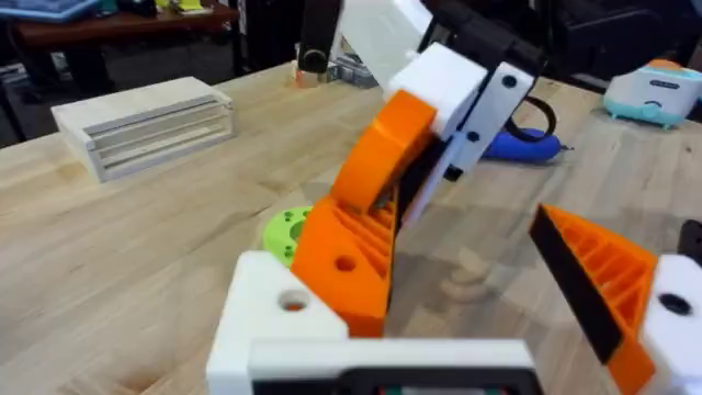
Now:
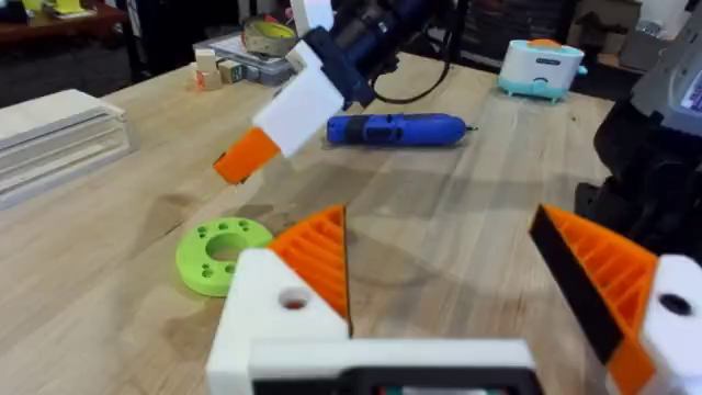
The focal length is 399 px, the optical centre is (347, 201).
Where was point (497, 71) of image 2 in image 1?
[602, 91]
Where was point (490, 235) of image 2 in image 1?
hidden
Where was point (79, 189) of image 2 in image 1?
[187, 164]
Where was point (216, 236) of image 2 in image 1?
[300, 221]
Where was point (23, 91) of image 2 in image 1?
[142, 77]
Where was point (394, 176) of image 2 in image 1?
[476, 187]
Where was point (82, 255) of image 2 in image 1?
[184, 222]
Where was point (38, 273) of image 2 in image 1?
[148, 232]
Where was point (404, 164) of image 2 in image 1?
[488, 176]
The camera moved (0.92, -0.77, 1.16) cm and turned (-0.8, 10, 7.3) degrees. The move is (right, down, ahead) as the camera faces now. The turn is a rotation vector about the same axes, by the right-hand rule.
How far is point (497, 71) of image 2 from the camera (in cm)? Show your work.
In image 1: (602, 91)
Lens distortion: small
Without the rotation = (602, 91) rotated by (0.8, -10, -7.3) degrees = (499, 70)
Parallax in x = 499 − 497 = 2 px, too small to triangulate
Estimated depth ≈ 169.2 cm
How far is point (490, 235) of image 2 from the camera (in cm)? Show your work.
In image 1: hidden, so can't triangulate
Estimated depth ≈ 44.3 cm
